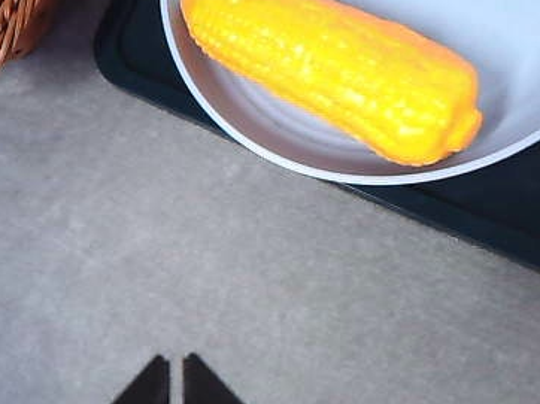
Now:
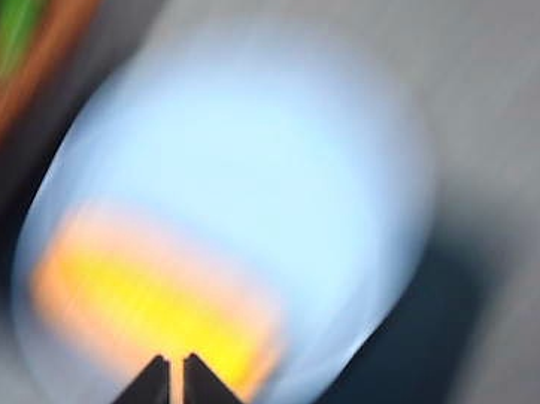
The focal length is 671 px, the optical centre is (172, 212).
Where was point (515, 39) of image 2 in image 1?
out of view
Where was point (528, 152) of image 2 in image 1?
out of view
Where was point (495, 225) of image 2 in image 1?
out of view
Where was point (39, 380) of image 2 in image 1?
[179, 164]
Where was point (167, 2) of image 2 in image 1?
out of view
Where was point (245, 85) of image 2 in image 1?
out of view
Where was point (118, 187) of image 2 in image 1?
out of view
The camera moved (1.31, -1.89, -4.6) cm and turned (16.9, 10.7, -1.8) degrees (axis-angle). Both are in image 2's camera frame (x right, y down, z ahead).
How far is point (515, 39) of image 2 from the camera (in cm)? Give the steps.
Match in image 1: out of view, so can't triangulate
Estimated depth ≈ 39.9 cm
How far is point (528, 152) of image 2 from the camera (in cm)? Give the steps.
Match in image 1: out of view, so can't triangulate
Estimated depth ≈ 37.2 cm
